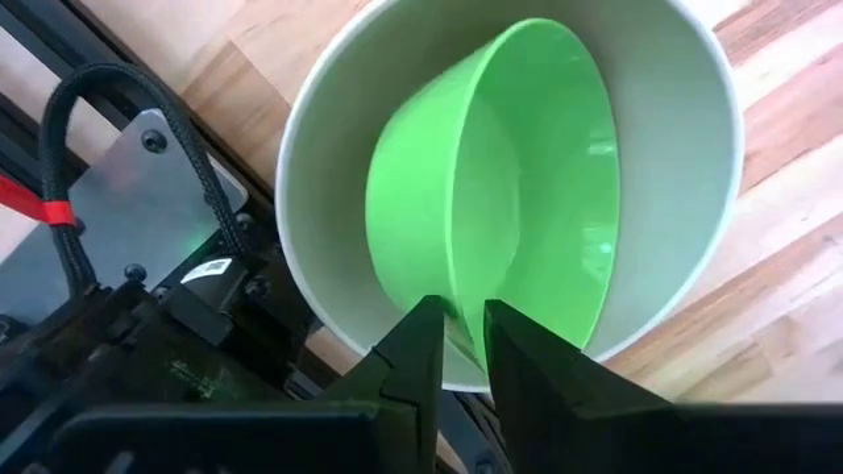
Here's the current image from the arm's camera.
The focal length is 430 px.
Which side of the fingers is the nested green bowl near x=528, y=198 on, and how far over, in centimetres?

3.6 cm to the right, roughly.

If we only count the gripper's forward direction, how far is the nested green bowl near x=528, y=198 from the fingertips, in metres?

Around 0.089 m forward.

